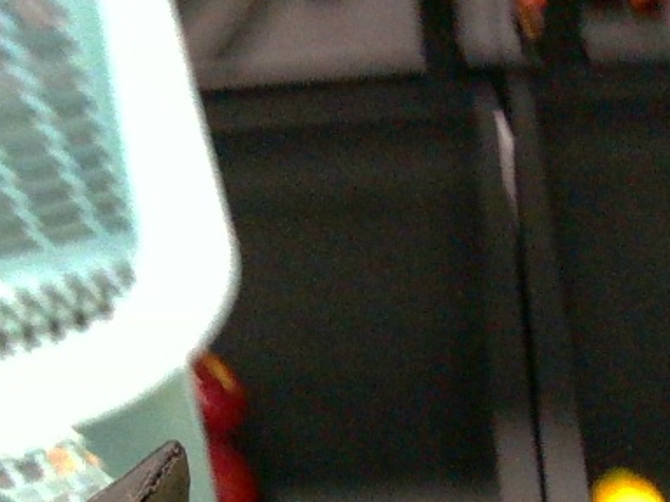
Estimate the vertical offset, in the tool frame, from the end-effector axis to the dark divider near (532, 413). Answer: You'd move 258 millimeters down.
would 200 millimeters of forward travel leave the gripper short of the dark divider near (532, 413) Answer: yes
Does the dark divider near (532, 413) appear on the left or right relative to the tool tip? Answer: I'm going with right.
